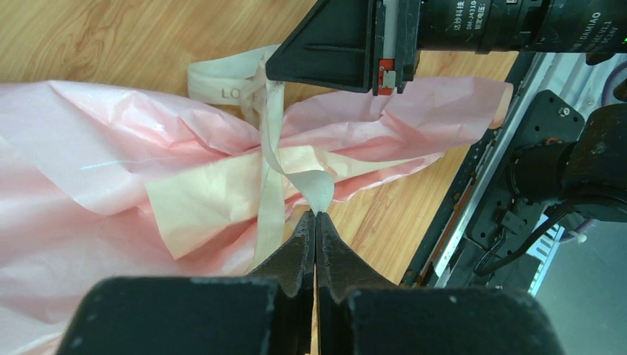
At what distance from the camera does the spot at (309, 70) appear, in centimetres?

21.3 cm

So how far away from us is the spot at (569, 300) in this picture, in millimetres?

379 mm

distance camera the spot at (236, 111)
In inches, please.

12.0 in

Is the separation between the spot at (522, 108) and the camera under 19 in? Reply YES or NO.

YES

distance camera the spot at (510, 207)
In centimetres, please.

36.0 cm

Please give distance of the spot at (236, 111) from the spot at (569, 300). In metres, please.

0.440 m

